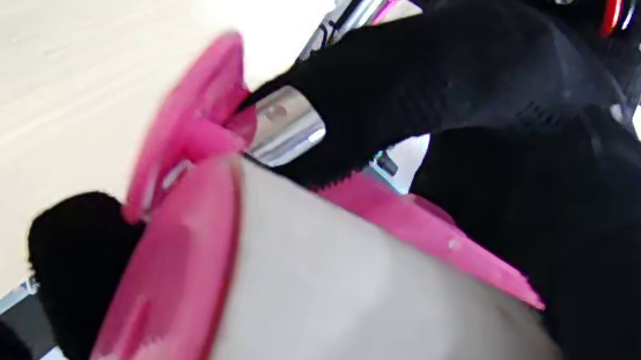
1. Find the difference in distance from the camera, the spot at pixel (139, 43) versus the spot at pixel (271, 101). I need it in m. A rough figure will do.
The spot at pixel (139, 43) sits deeper in the scene than the spot at pixel (271, 101), by 0.32 m.
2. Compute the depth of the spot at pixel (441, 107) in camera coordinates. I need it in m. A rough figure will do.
The estimated depth of the spot at pixel (441, 107) from the camera is 0.13 m.
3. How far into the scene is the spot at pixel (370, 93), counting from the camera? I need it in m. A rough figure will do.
In camera coordinates, the spot at pixel (370, 93) has a depth of 0.12 m.
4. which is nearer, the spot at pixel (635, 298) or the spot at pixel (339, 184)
Measured from the camera, the closer of the spot at pixel (635, 298) and the spot at pixel (339, 184) is the spot at pixel (635, 298).
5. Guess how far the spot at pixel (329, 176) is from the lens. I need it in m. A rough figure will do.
The spot at pixel (329, 176) has a depth from the camera of 0.12 m.
